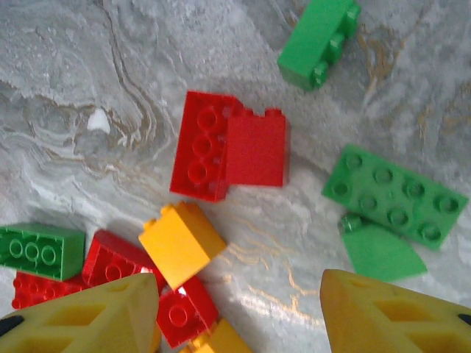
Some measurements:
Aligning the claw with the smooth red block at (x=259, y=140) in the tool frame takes 11 millimetres to the right and 24 millimetres up.
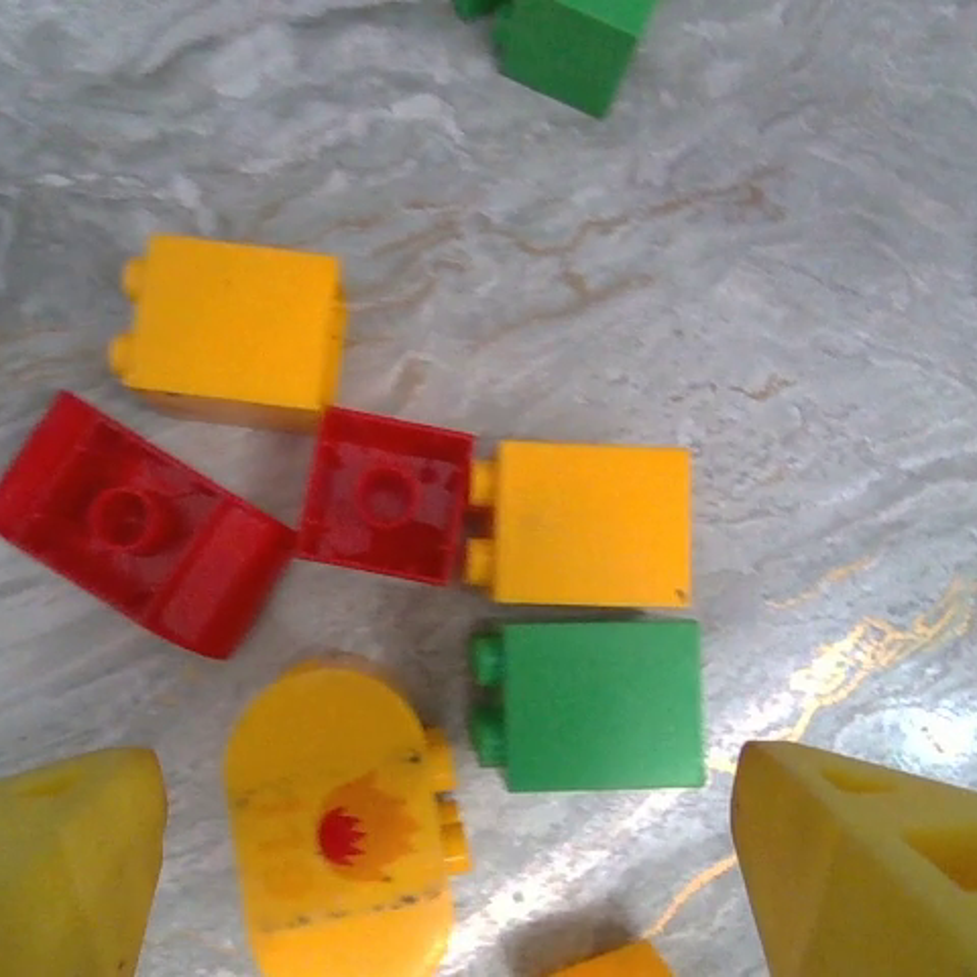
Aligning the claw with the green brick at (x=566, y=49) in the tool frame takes 27 millimetres to the right and 84 millimetres up.
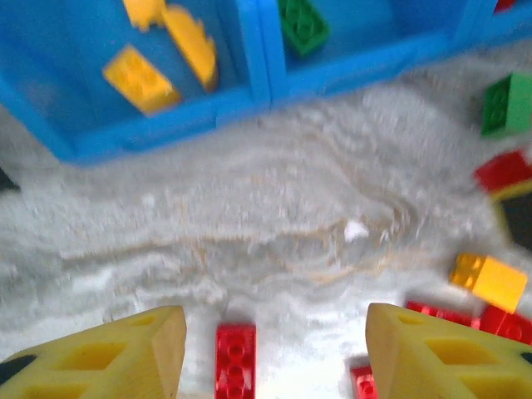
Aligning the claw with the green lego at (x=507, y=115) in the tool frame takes 192 millimetres to the right and 20 millimetres up.
